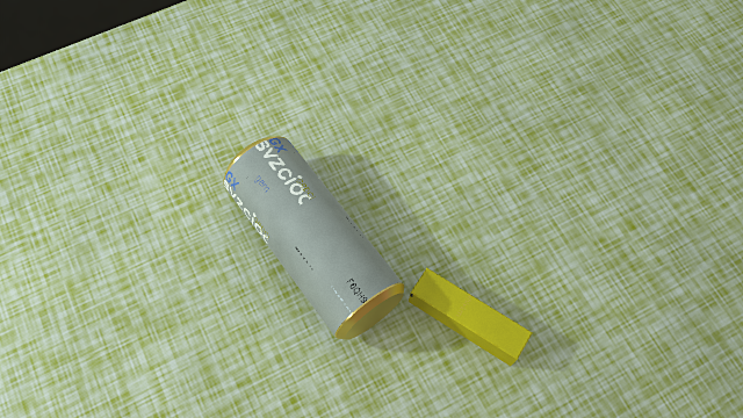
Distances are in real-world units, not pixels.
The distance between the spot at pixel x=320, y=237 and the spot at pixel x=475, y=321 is 109mm.
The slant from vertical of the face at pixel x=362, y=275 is 79 deg.
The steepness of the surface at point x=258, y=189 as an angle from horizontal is 31 deg.
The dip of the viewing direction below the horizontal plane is 67 deg.
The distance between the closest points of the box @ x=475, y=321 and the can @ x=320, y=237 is 5mm.
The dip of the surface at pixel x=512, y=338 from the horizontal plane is 0 deg.
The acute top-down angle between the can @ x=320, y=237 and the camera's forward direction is 39 deg.
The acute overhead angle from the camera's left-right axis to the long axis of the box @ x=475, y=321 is 33 deg.
